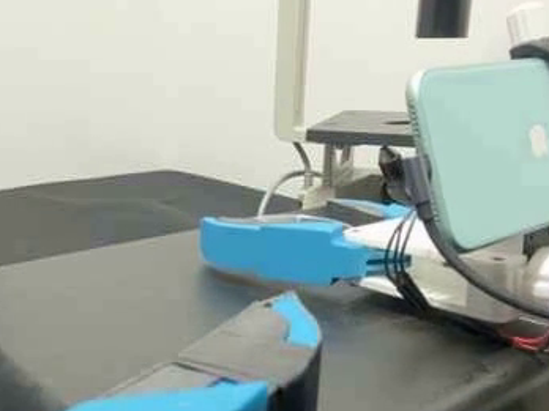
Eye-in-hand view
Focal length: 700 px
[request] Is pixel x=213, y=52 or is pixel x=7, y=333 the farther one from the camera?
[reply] Pixel x=213, y=52.
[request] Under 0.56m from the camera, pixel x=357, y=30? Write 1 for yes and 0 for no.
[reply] 0
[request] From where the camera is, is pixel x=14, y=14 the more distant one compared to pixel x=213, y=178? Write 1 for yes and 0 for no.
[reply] 0
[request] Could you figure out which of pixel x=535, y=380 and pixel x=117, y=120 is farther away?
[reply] Pixel x=117, y=120.
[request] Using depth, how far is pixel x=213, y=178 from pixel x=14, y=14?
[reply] 0.48m.
